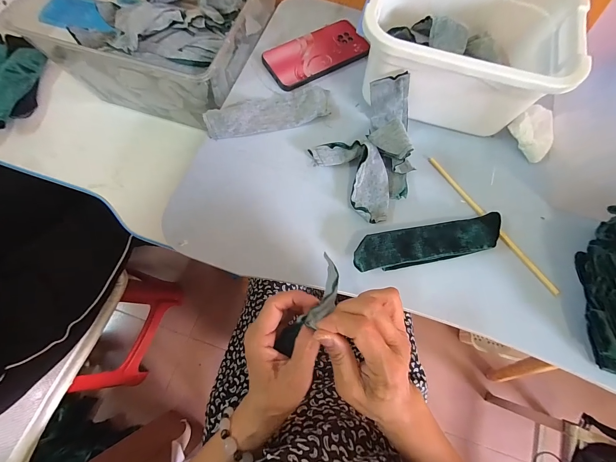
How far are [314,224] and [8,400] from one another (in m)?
0.597

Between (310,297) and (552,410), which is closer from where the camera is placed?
(310,297)

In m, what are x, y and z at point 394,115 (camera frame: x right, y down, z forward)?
(0.122, -0.163, 0.399)

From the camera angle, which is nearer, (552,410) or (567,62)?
(567,62)

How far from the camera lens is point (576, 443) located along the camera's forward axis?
0.614 meters

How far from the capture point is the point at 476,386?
0.920m

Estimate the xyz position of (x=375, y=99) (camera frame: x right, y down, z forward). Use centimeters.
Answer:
(9.3, -18.2, 39.5)

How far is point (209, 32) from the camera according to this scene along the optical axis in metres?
0.436

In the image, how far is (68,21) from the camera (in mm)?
570

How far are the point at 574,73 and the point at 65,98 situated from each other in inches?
29.05

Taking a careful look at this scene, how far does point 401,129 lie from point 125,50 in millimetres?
409

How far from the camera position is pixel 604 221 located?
1.210 ft

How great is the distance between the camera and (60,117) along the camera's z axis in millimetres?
490

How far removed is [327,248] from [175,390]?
888 mm

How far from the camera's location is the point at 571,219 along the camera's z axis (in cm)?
36.9

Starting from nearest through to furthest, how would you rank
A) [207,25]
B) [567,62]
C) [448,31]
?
[567,62] → [448,31] → [207,25]

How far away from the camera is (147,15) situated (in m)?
0.428

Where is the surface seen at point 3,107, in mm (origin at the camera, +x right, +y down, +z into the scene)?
(-489, -199, 457)

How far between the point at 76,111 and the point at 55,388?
1.717ft

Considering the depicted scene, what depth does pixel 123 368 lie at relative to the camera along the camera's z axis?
0.812 metres

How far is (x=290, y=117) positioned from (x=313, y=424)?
39.4cm

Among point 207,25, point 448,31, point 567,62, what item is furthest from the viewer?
point 207,25

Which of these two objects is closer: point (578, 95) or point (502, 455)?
point (578, 95)
